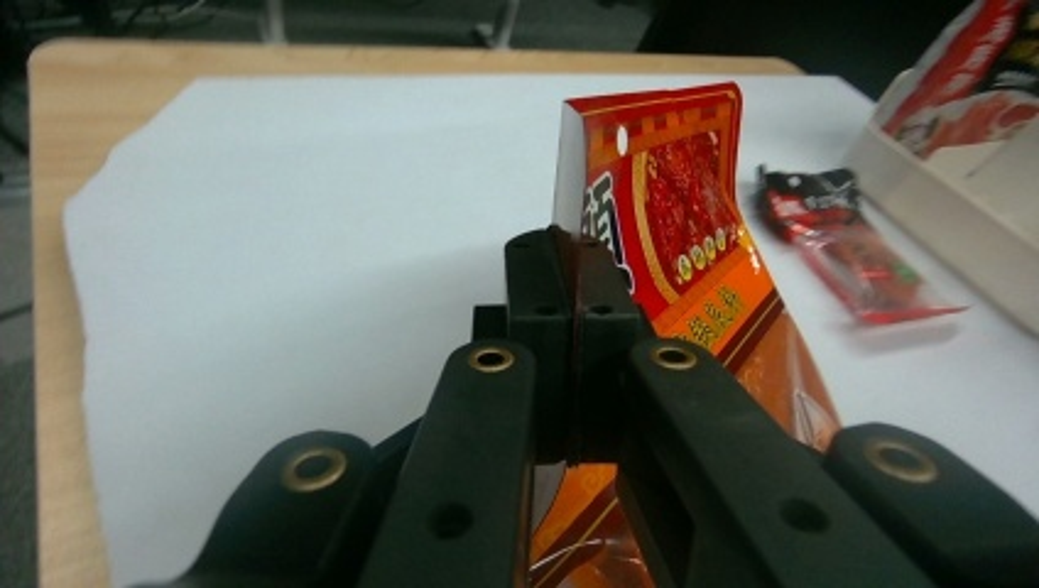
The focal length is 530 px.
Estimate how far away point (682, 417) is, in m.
0.064
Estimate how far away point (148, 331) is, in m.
0.212
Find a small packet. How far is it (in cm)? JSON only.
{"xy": [809, 202], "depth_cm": 41.4}
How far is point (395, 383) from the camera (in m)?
0.228
